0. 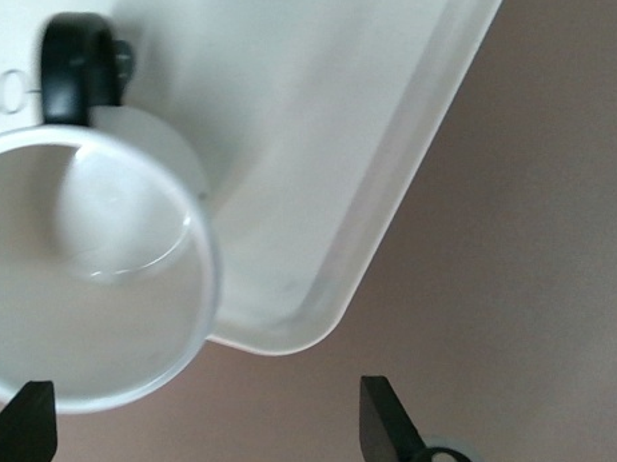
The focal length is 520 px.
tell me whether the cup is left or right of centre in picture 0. left
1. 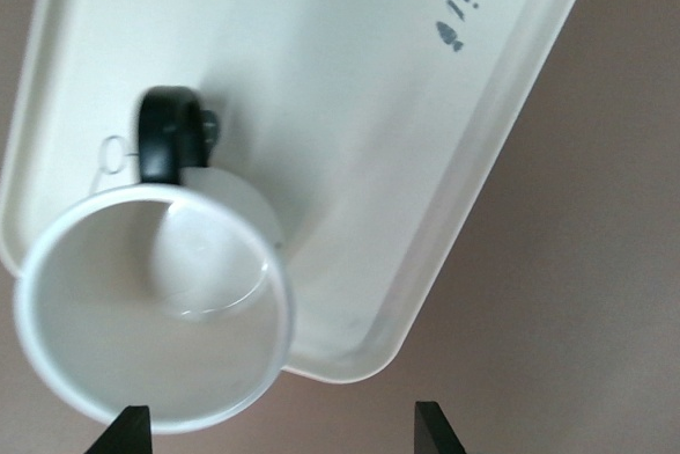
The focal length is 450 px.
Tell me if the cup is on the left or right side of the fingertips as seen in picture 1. left
